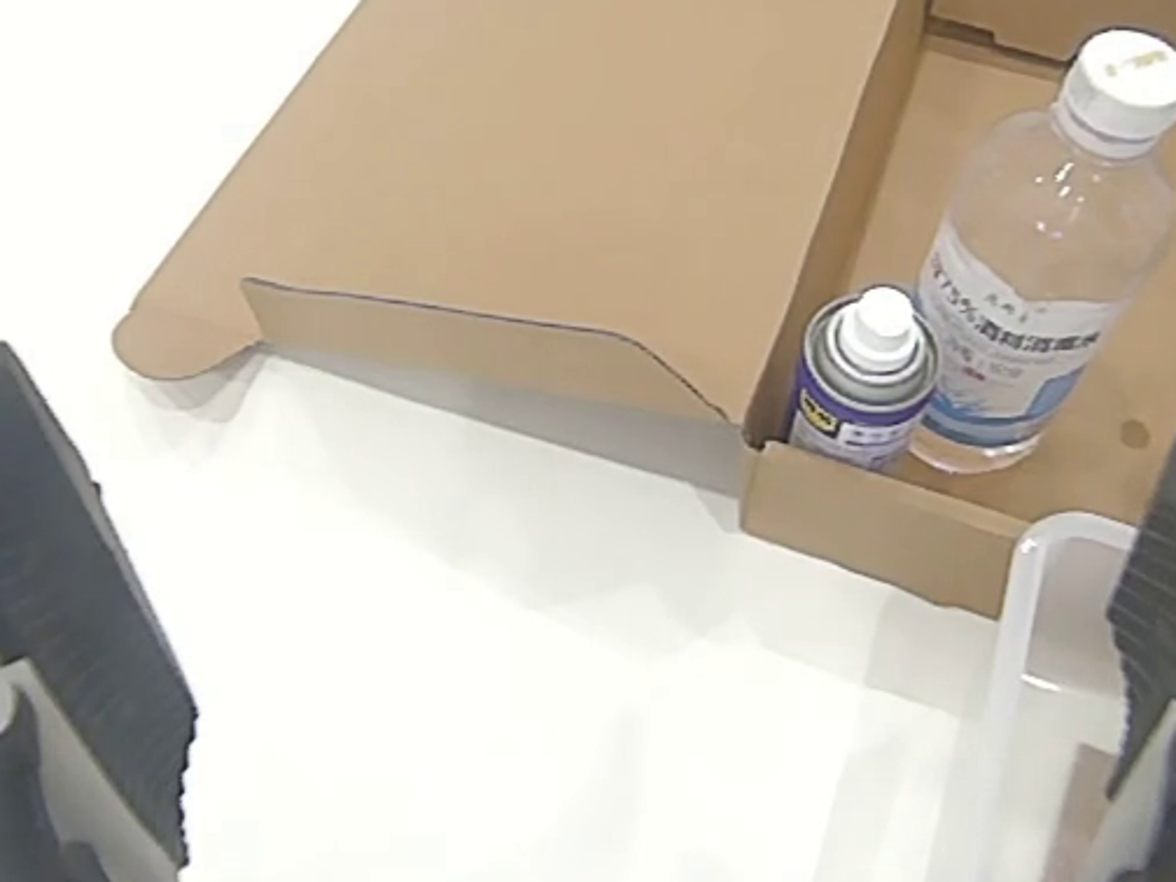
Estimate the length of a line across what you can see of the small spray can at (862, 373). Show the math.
Real span: about 4.1 cm
Endpoints: (801, 361), (932, 387)
Span in pixels = sqrt((932 - 801)^2 + (387 - 361)^2) = 134 px
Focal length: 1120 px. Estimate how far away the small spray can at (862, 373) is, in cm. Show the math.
Distance from the camera = focal length * real span / span in pixels = 1120 * 4.1 / 134 = 34.3 cm
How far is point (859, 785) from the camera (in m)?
0.373
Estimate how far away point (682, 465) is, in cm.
43.6
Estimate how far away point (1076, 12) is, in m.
0.528
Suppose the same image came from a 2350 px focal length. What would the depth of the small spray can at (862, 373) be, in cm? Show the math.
Distance from the camera = focal length * real span / span in pixels = 2350 * 4.1 / 134 = 71.9 cm
